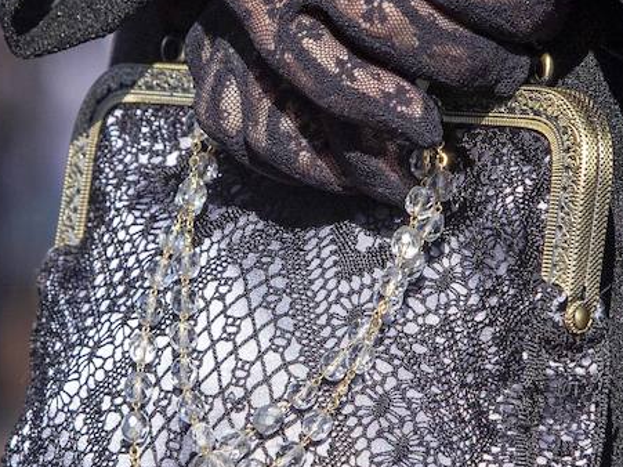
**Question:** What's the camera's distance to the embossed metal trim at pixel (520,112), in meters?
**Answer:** Around 0.999 m.

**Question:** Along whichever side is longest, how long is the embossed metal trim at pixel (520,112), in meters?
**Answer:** Around 0.154 m.

